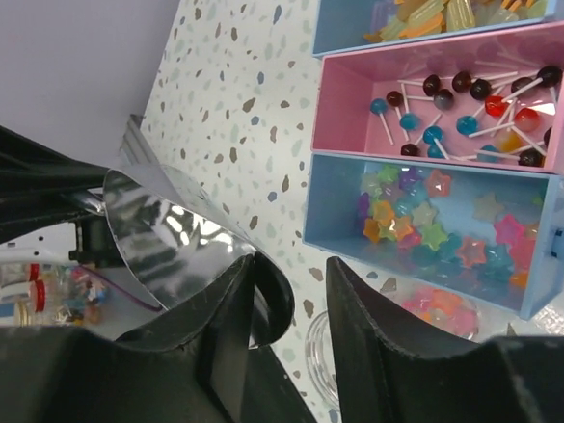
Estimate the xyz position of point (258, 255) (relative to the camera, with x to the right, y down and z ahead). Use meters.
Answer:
(-0.008, 0.016, 0.141)

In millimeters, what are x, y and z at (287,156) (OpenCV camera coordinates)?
(7, -61, 424)

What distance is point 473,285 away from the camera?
22.9 centimetres

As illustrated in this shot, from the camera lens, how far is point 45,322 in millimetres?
786

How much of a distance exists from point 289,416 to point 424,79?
0.36m

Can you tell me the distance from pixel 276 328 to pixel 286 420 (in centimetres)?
32.9

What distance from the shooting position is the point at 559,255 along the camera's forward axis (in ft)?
0.67

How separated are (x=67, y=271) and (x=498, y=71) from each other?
2.863 feet

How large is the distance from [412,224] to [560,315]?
11.4 centimetres

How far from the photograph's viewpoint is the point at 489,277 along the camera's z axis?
24.8 centimetres

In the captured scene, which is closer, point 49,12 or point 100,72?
point 49,12

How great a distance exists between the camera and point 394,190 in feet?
1.02

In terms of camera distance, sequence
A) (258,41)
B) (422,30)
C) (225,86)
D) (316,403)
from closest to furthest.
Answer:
1. (422,30)
2. (316,403)
3. (258,41)
4. (225,86)

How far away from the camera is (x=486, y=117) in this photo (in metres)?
0.27

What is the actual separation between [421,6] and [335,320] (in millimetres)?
281

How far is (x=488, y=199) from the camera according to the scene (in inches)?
10.29

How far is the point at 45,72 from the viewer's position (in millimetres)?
618

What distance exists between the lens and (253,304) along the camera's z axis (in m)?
0.14

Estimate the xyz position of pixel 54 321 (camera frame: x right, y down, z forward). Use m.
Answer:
(-0.477, 0.230, 0.797)

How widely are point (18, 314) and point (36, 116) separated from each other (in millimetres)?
461

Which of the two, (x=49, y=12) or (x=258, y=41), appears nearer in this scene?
(x=258, y=41)

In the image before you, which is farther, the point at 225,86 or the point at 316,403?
the point at 225,86

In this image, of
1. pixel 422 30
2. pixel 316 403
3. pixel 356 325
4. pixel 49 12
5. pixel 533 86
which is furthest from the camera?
pixel 49 12
